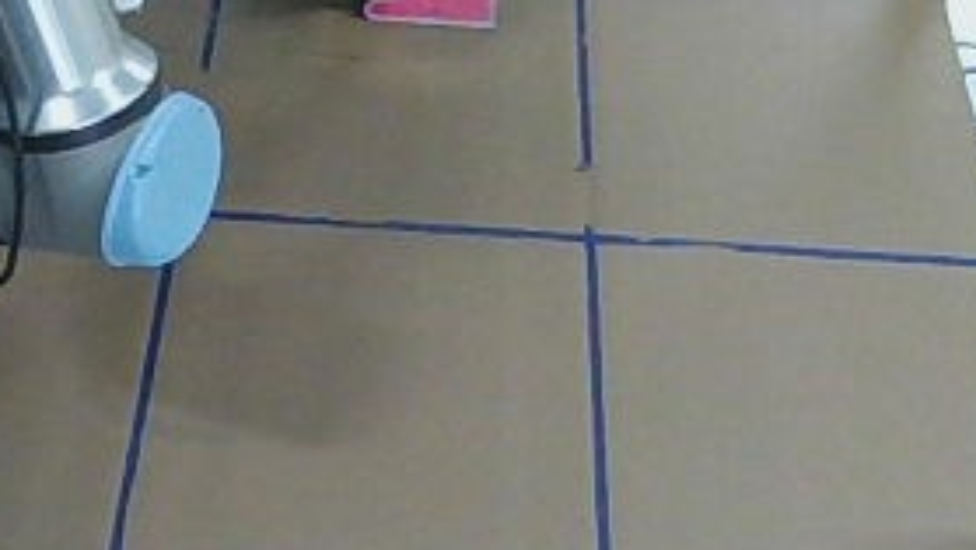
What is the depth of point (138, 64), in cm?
82.2
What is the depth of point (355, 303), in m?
1.189
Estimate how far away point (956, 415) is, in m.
1.123
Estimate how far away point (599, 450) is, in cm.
110.9
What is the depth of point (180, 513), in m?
1.075
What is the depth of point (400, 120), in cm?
131.9
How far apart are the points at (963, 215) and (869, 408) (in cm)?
25.5
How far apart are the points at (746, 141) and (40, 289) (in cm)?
71.1
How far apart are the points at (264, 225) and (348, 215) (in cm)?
8.2
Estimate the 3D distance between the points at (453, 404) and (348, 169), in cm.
27.7
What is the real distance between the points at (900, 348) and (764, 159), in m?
0.235
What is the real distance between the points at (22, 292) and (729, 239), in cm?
67.0
